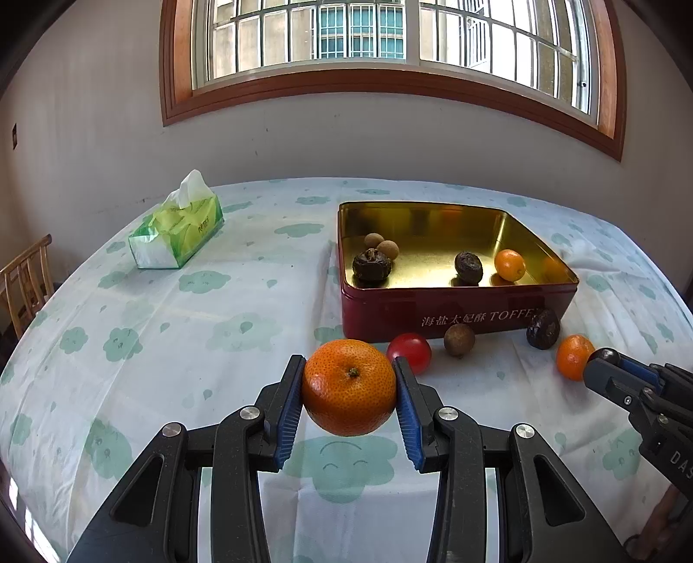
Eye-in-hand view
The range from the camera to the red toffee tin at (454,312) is nineteen centimetres.
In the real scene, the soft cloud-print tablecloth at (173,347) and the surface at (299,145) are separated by sixty-three centimetres, point to point.
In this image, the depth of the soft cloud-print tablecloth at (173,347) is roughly twenty centimetres.
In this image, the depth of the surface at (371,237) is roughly thirty centimetres.
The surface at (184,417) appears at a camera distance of fifteen centimetres.
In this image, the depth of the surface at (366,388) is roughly nine centimetres.
